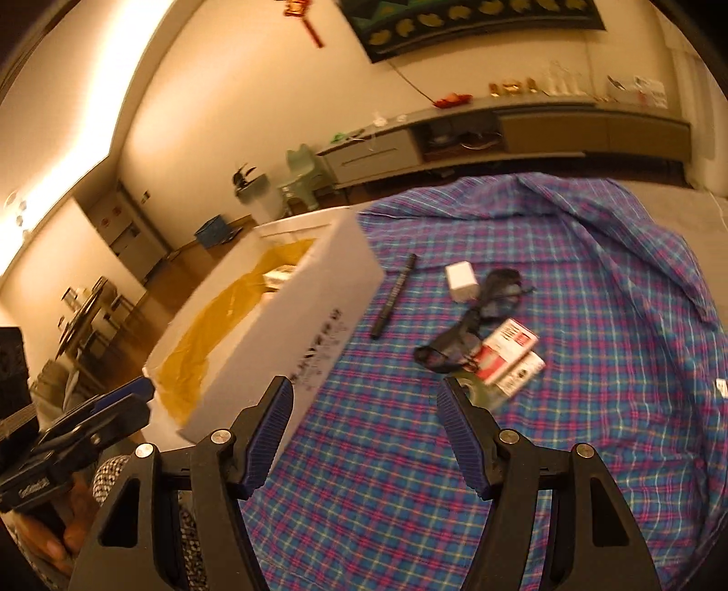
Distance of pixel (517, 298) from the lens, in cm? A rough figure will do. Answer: 25 cm
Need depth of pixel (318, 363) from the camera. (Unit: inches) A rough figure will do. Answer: 12 in
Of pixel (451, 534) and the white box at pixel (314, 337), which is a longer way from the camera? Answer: the white box at pixel (314, 337)
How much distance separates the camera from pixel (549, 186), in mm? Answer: 298 mm
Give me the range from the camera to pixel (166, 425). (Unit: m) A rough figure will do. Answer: 0.39 m
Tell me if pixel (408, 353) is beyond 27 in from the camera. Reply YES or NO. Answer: NO
